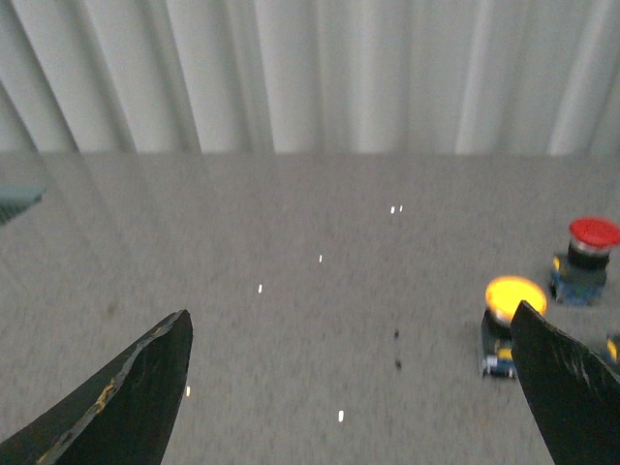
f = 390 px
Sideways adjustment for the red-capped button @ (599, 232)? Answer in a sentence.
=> Compared with the fingertips, the red-capped button @ (599, 232) sits off to the side by 8.7 in right.
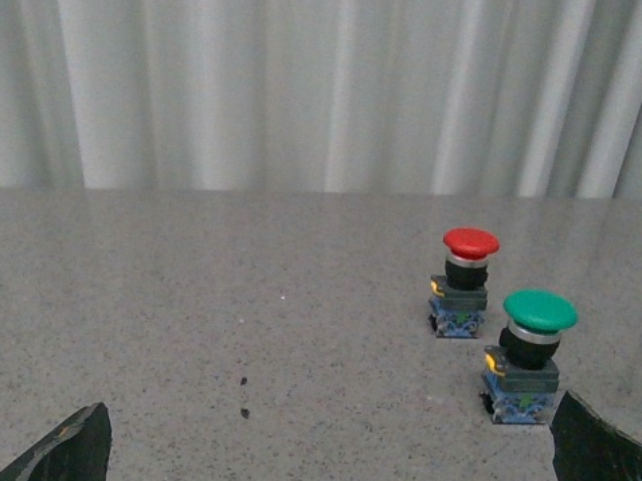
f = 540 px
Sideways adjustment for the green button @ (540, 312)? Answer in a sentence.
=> Compared with the fingertips, the green button @ (540, 312) sits off to the side by 5.4 in right.
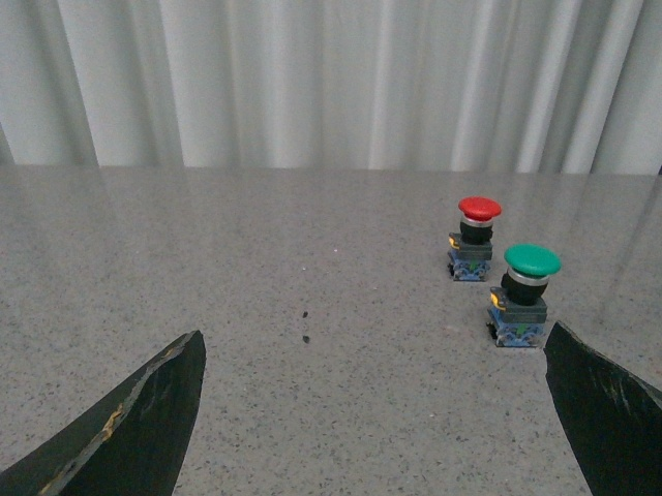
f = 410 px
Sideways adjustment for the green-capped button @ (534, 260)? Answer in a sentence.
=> Compared with the fingertips, the green-capped button @ (534, 260) sits off to the side by 5.4 in right.
